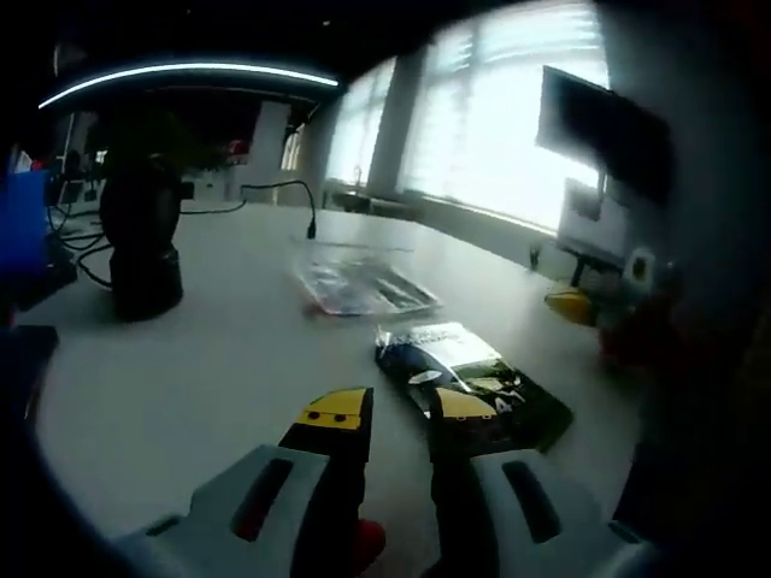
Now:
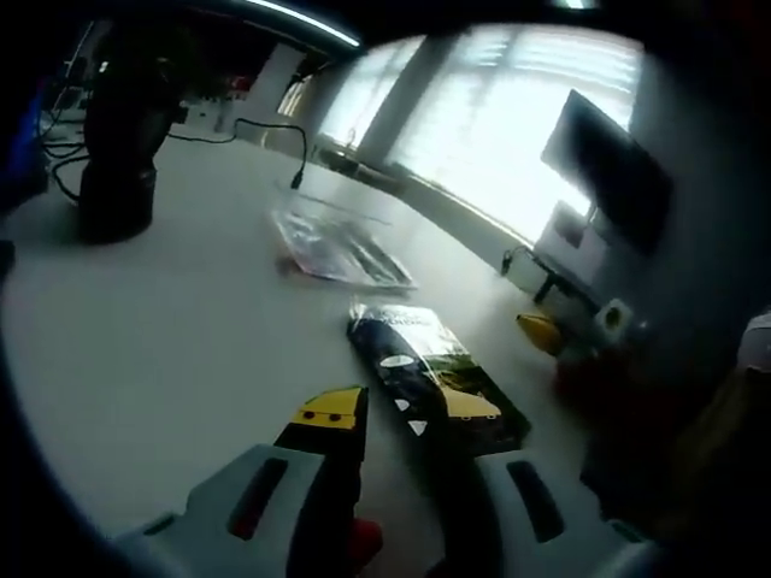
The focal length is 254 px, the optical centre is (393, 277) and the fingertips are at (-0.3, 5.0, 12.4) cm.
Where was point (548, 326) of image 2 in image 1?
[578, 298]
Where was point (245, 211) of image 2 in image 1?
[266, 270]
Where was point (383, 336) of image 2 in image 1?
[410, 357]
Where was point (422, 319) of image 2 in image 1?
[448, 333]
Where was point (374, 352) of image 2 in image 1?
[402, 373]
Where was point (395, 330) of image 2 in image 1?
[422, 349]
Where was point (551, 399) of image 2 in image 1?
[596, 376]
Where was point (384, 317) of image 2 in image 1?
[410, 339]
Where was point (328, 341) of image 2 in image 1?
[357, 371]
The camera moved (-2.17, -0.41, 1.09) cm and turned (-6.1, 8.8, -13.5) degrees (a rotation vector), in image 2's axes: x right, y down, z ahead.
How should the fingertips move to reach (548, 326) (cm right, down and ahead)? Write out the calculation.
Match in image 1: (578, 298)
Lens distortion: too large to triangulate
Estimated depth: about 24.4 cm
Right of the camera: about 17.5 cm
Down from the camera: about 5.6 cm
Offset = (right, down, depth) - fingertips = (17.5, 5.6, 24.4) - (-0.3, 5.0, 12.4) = (17.8, 0.6, 12.0) cm
Would closing now pinch that exact spot? no
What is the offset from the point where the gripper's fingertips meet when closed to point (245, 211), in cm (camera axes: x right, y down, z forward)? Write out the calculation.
Match in image 1: (266, 270)
Lens distortion: too large to triangulate
Estimated depth: about 27.0 cm
Right of the camera: about -18.5 cm
Down from the camera: about -8.3 cm
Offset = (right, down, depth) - fingertips = (-18.5, -8.3, 27.0) - (-0.3, 5.0, 12.4) = (-18.2, -13.3, 14.6) cm
Would closing now pinch that exact spot? no
